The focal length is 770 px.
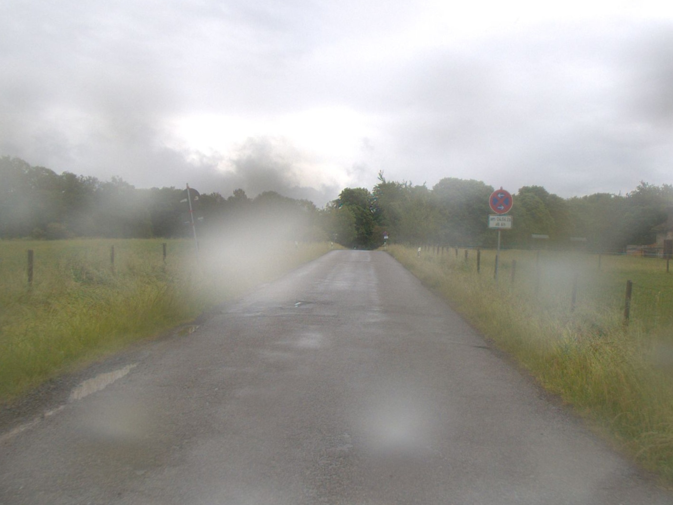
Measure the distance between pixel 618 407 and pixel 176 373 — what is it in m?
4.85

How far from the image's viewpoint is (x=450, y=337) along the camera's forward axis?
12371 millimetres

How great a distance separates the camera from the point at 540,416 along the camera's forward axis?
6.89 meters

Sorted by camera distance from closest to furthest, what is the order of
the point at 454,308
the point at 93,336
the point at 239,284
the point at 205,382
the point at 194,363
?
1. the point at 205,382
2. the point at 194,363
3. the point at 93,336
4. the point at 454,308
5. the point at 239,284

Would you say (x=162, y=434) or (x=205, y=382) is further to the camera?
(x=205, y=382)

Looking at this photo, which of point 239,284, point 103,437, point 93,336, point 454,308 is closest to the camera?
point 103,437

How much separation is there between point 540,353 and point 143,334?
5861mm

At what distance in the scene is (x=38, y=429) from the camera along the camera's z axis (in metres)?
6.51

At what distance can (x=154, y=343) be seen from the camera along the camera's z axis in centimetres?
1135

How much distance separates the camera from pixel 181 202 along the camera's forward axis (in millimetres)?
21469

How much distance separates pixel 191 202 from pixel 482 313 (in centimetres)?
933

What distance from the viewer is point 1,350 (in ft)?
26.6

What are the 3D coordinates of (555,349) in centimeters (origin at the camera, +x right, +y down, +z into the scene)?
(247, 105, 853)

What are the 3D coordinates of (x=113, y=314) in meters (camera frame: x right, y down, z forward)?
(-3.23, 0.86, 11.43)

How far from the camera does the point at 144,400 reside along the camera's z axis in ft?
24.9

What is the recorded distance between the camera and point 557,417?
7.05 meters

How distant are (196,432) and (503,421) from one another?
2.63 metres

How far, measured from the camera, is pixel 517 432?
248 inches

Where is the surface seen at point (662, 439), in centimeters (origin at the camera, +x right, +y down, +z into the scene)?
(230, 126, 529)

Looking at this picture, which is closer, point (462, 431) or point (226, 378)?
point (462, 431)

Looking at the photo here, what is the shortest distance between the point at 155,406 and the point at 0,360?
179 centimetres

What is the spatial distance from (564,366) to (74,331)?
6.36m

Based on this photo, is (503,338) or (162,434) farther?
(503,338)
